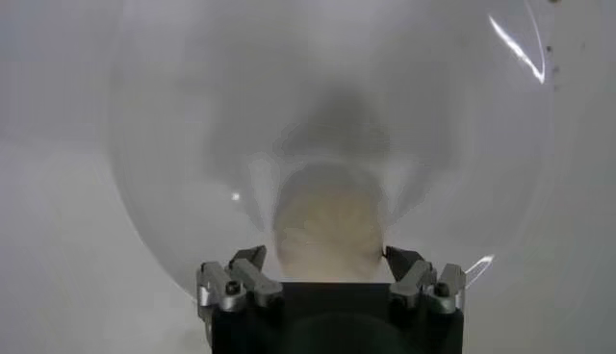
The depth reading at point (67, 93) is 8.8 inches.
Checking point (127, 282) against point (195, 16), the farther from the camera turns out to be point (127, 282).
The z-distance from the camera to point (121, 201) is 9.3 inches.
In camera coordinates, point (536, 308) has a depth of 11.1 inches.
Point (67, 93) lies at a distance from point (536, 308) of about 16.6 inches.
